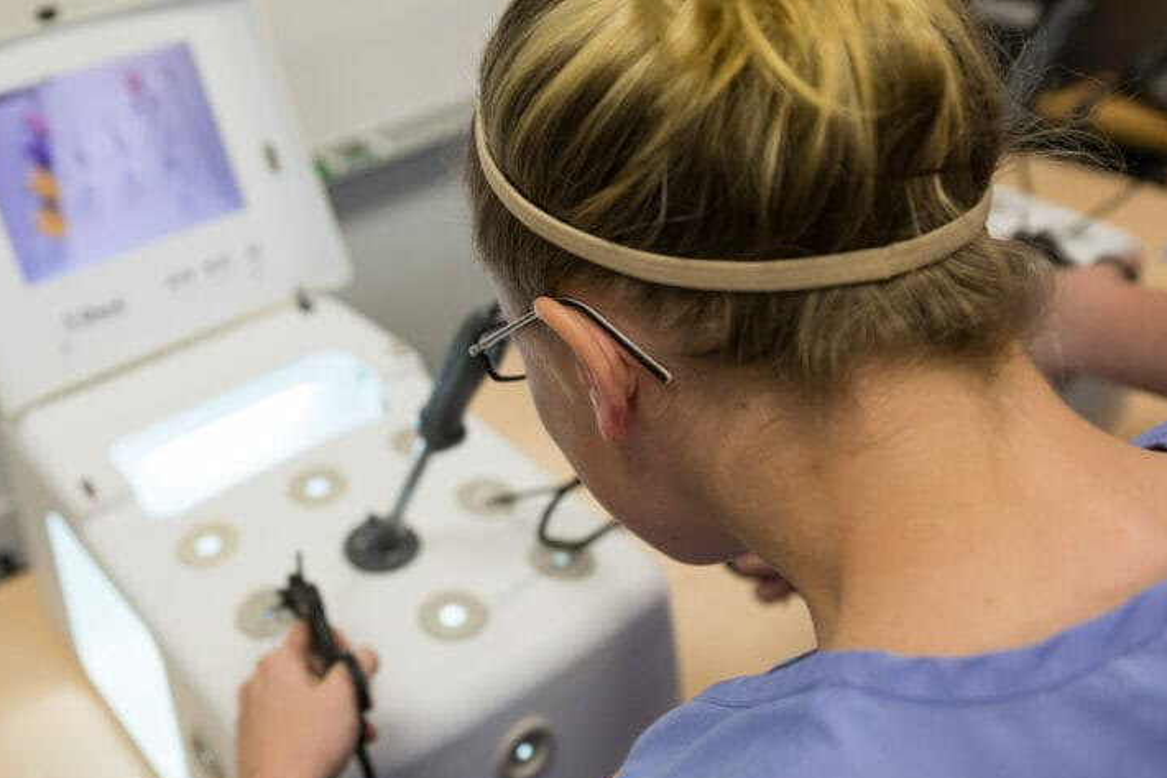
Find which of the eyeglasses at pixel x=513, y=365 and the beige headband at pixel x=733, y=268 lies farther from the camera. the eyeglasses
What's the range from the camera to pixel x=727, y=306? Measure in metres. about 0.490 metres
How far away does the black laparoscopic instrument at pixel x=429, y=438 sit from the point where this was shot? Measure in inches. about 29.7 inches
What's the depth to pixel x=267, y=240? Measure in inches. about 37.2 inches
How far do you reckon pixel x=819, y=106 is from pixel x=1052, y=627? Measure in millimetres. about 192 millimetres
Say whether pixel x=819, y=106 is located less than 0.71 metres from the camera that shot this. yes
